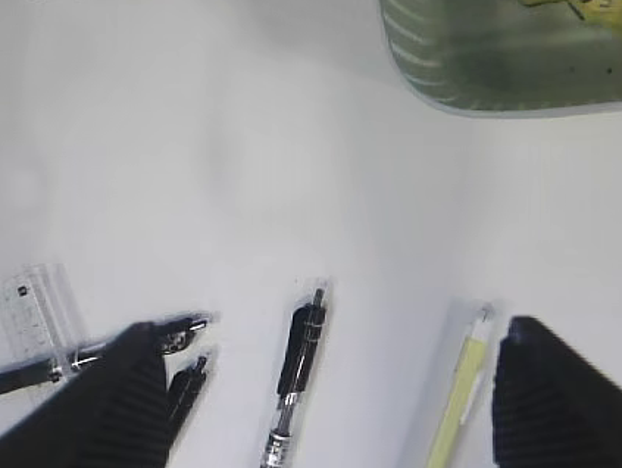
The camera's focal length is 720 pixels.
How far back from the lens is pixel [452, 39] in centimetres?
34.3 cm
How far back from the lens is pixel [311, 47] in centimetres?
36.5 cm
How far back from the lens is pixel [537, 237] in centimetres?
33.7 cm
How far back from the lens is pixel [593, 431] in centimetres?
8.3 cm
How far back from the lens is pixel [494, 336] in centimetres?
34.5 cm
